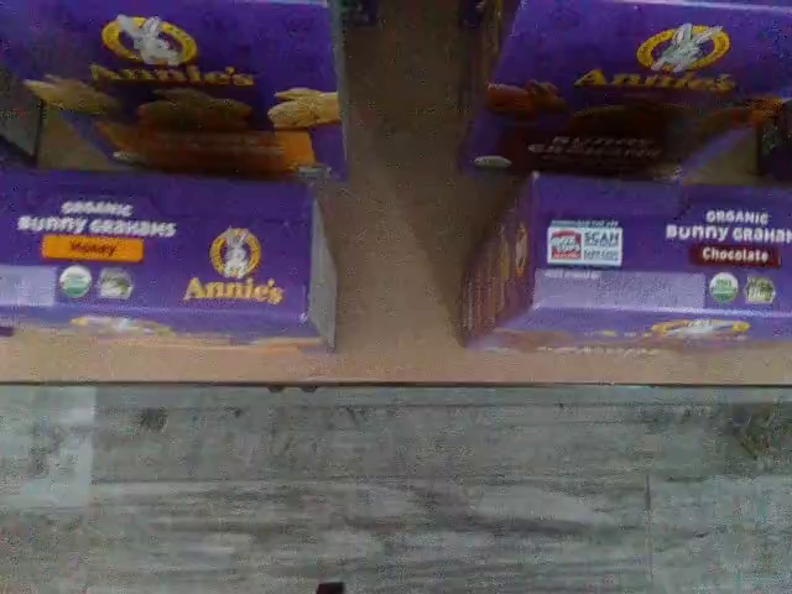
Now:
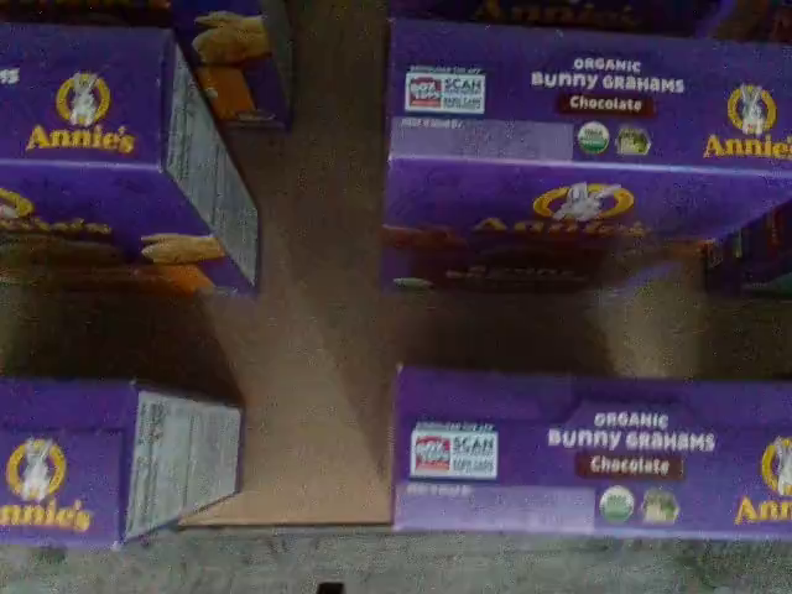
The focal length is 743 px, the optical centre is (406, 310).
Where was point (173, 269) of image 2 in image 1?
[288, 136]
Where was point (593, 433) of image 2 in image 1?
[704, 228]
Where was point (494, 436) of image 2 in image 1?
[619, 230]
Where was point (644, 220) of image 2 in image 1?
[732, 71]
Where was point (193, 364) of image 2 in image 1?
hidden
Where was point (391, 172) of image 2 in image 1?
[521, 14]
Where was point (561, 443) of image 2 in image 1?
[677, 236]
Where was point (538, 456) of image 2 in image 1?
[657, 247]
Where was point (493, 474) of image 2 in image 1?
[618, 262]
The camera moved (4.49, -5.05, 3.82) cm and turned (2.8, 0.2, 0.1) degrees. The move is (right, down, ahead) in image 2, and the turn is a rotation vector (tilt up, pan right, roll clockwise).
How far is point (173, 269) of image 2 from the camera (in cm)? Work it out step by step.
In image 1: (288, 136)
Lens distortion: small
With the camera's turn undone = (288, 136) rotated by (-2.8, -0.2, -0.1) degrees = (286, 174)
Parallax in x = 286 - 173 = 113 px
Pixels from centre = 286 - 406 = -120 px
Depth = (focal length * move right - pixels from centre * move ahead) / parallax = (743 * 4.49 - (-120) * 3.82) / 113 = (3336.07 - (-458.4)) / 113 = 3794.47 / 113 = 33.6 cm
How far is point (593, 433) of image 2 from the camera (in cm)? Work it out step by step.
In image 1: (704, 228)
Lens distortion: small
With the camera's turn undone = (704, 228) rotated by (-2.8, -0.2, -0.1) degrees = (700, 264)
Parallax in y = 264 - 433 = -169 px
Pixels from centre = 264 - 310 = -46 px
Depth = (focal length * move down - pixels from centre * move ahead) / parallax = (743 * (-5.05) - (-46) * 3.82) / (-169) = (-3752.15 - (-175.72)) / (-169) = -3576.43 / (-169) = 21.2 cm
